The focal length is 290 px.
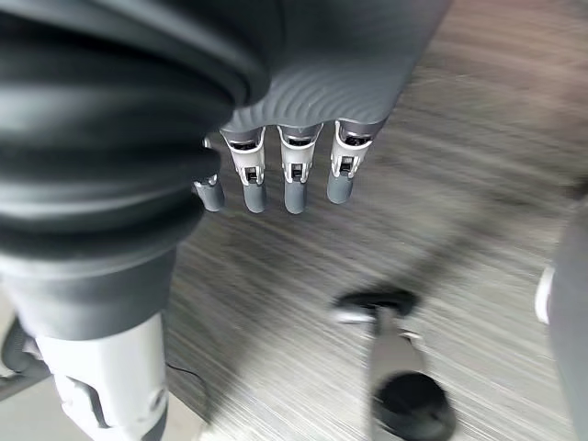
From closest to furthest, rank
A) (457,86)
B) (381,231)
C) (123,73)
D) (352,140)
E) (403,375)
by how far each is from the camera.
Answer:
(123,73)
(352,140)
(403,375)
(457,86)
(381,231)

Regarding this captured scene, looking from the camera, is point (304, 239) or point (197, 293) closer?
point (304, 239)

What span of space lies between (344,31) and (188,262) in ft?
3.153

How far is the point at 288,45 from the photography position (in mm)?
63

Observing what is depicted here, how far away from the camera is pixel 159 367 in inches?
3.40

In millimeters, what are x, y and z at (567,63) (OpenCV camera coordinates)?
(431, -257, 422)

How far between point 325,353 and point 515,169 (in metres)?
0.582

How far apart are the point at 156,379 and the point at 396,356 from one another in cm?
43.7

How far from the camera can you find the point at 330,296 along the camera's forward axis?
2.376ft

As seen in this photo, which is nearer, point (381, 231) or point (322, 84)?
point (322, 84)

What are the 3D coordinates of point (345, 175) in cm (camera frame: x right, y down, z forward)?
(4.0, -3.6, 17.5)

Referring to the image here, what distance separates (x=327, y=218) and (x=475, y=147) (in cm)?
30.8

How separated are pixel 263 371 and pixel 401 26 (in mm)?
975

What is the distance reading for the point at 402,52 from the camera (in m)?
0.076

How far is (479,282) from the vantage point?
55.9 cm

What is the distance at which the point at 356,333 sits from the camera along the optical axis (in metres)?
0.714

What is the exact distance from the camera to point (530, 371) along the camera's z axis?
1.807ft

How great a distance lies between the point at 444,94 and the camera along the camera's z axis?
0.510 metres

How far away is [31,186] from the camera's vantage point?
0.043 metres

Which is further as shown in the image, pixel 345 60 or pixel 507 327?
pixel 507 327

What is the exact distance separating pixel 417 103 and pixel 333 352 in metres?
0.605

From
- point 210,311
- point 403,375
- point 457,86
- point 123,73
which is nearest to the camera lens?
point 123,73

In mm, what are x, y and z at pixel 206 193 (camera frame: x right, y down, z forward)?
(-43, -24, 166)
